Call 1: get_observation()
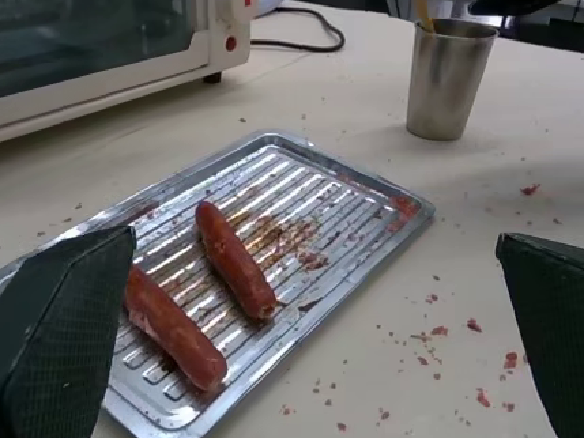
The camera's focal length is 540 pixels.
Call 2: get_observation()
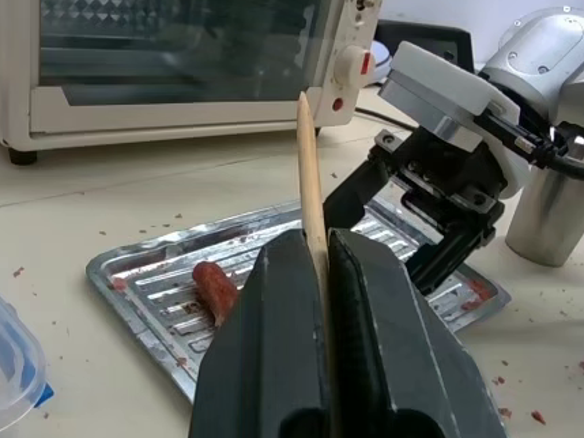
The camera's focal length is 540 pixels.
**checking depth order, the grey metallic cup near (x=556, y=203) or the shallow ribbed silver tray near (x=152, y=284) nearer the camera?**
shallow ribbed silver tray

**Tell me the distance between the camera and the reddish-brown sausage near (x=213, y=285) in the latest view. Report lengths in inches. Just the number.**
10.7

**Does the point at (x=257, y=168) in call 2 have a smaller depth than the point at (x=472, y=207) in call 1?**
no

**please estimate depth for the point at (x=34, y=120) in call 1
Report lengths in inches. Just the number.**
14.8

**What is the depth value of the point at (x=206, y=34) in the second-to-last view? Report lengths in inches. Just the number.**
18.2

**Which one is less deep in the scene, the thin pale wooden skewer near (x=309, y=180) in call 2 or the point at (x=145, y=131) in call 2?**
thin pale wooden skewer near (x=309, y=180) in call 2

